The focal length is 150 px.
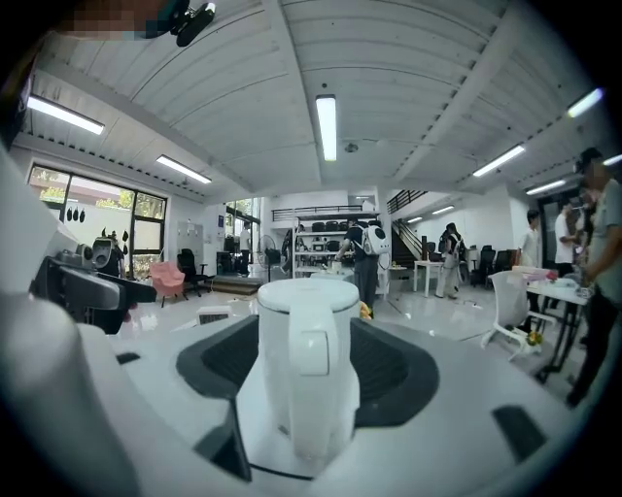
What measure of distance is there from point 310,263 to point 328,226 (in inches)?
54.13

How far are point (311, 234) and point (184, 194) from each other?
3727 millimetres

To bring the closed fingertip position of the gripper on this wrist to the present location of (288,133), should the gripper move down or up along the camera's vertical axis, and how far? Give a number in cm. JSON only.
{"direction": "up", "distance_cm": 178.5}

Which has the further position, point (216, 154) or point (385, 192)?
point (385, 192)

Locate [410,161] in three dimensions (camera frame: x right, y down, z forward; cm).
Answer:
(208.8, -170.0, 225.0)

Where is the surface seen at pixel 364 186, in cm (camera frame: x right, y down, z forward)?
(149.1, -150.4, 327.5)

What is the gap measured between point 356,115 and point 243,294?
399.2 centimetres

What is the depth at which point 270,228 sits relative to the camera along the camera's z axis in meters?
5.527

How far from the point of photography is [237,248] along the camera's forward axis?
16.326 feet

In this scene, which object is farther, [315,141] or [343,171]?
[343,171]

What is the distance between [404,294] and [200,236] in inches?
216.06

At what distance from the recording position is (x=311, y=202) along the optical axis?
580.1 cm

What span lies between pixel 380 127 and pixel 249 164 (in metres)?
2.456

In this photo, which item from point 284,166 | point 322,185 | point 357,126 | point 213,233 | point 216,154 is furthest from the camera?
point 213,233

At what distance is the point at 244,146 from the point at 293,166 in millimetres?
1086

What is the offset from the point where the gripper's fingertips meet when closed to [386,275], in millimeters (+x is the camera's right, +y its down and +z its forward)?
(1687, 496, 2627)

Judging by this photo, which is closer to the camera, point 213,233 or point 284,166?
point 284,166

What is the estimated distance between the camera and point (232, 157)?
2.373 metres

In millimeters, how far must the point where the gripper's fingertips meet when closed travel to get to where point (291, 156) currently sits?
2980

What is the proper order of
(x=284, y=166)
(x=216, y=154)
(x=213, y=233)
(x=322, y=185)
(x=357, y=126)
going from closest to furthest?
1. (x=357, y=126)
2. (x=216, y=154)
3. (x=284, y=166)
4. (x=322, y=185)
5. (x=213, y=233)

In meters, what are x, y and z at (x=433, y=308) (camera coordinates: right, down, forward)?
(2.243, 1.035, 1.936)

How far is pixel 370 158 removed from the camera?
8.110 ft

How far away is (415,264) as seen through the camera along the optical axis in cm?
294.7

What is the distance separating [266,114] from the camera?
1475mm

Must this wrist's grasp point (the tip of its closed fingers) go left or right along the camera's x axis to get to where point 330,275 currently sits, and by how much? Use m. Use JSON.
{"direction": "right", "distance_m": 0.441}

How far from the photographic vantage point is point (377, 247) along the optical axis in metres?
1.812

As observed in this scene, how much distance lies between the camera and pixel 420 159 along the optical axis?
79.07 inches
